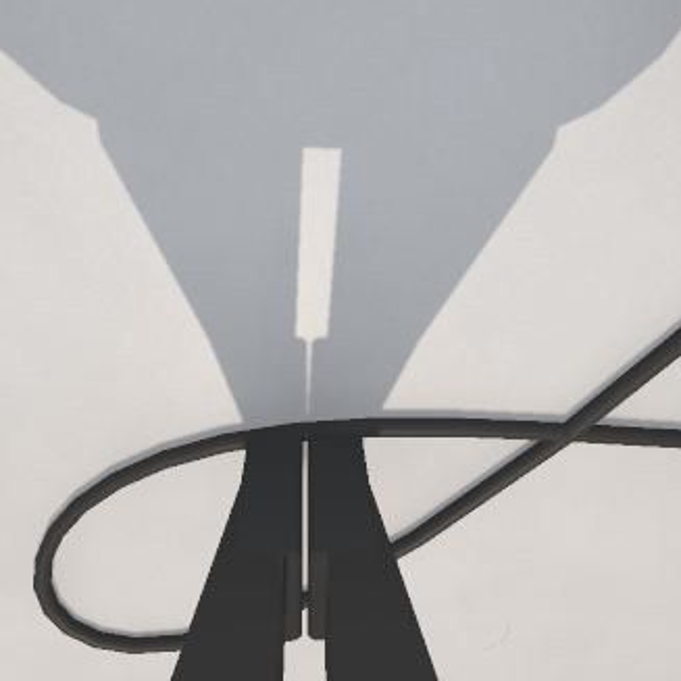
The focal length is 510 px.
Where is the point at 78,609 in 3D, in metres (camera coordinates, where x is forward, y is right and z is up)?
(0.117, -0.061, -0.062)

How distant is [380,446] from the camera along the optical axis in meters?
0.098

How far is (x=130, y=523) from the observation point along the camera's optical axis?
10.4cm

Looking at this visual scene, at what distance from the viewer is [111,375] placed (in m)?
0.087

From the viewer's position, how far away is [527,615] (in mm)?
126

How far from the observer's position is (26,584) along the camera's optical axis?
0.112 meters

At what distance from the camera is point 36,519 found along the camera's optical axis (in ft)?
0.336

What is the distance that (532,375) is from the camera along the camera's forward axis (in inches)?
3.64

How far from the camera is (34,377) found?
86mm

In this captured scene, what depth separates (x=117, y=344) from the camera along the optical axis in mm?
84
